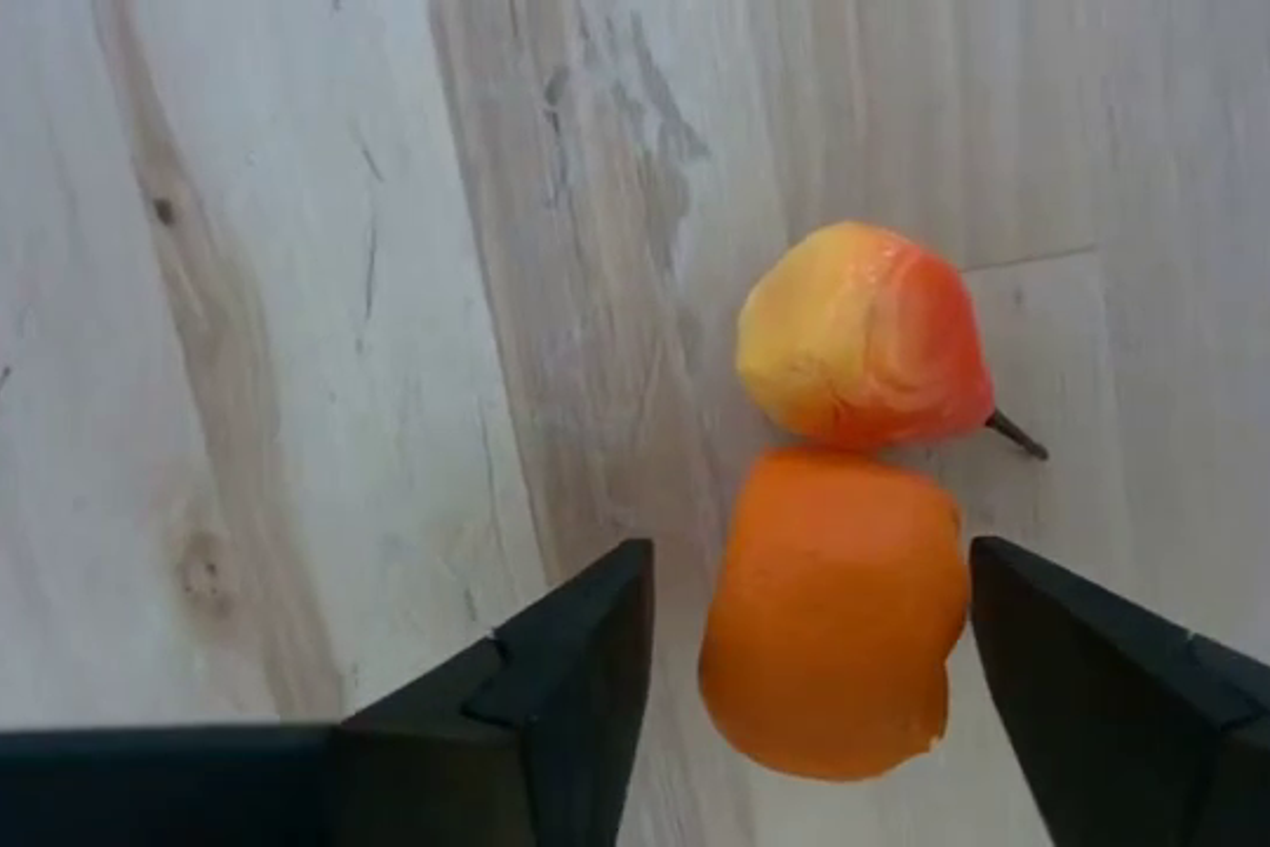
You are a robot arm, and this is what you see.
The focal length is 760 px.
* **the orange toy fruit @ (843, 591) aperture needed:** 0.03m
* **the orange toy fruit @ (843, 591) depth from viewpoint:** 0.09m
